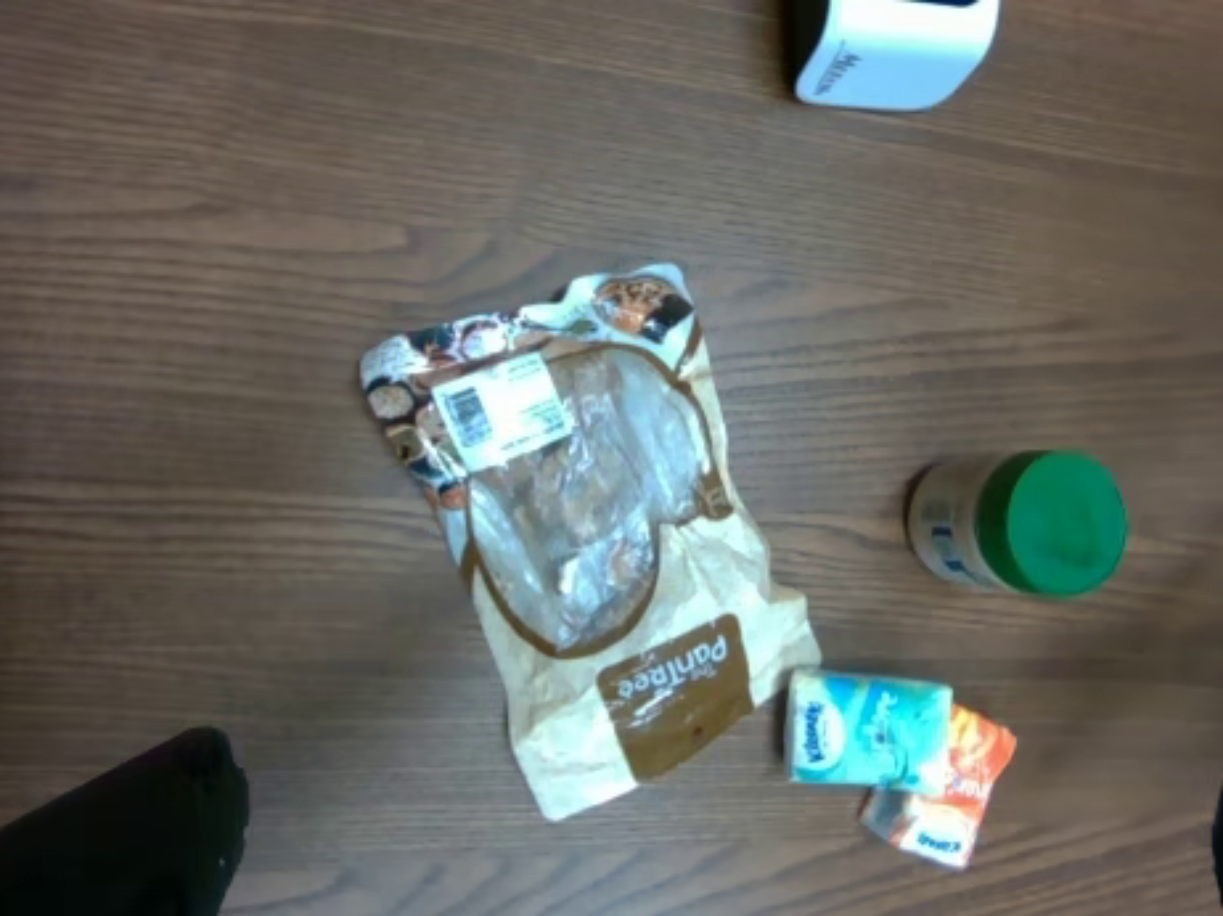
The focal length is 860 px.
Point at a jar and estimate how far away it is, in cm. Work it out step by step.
Position in the image: (1015, 517)
Edge pixels: (906, 522), (1126, 522)
Size in the image = 1126 - 906 = 220 px
Physical size ≈ 10.1 cm
Distance from the camera = focal length * physical size / size in the image = 860 * 10.1 / 220 = 39.5 cm
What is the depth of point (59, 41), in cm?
35.2
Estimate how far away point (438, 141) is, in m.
0.393
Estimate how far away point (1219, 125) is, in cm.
52.3
